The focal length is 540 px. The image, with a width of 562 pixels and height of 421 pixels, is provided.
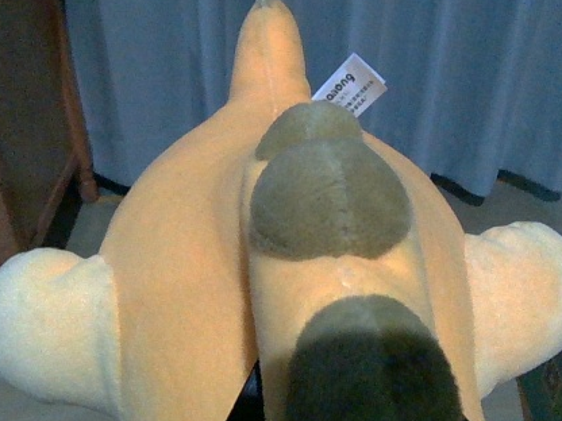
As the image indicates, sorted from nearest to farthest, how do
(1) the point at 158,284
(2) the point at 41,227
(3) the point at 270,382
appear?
(3) the point at 270,382
(1) the point at 158,284
(2) the point at 41,227

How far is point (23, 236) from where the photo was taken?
27.68 inches

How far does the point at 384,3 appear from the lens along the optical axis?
2.773ft

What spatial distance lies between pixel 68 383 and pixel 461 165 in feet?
3.103

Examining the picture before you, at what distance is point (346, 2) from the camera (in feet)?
2.782

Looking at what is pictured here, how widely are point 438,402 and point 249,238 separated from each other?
33mm

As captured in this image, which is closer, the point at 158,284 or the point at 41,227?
the point at 158,284

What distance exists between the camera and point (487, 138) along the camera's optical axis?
919 mm

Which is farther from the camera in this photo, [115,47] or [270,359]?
[115,47]

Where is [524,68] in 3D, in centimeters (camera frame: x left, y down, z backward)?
(-39.4, -23.1, -85.7)

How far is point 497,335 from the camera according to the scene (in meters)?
0.146

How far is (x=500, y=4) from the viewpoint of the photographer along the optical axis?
83.9 centimetres

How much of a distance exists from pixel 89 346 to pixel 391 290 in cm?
9.2

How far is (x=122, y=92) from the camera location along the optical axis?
97.9 centimetres

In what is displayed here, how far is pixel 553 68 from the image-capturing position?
3.033 feet

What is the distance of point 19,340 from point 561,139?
3.362 feet

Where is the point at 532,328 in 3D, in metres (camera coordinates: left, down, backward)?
(-0.069, 0.032, -0.149)

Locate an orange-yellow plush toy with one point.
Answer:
[197, 259]
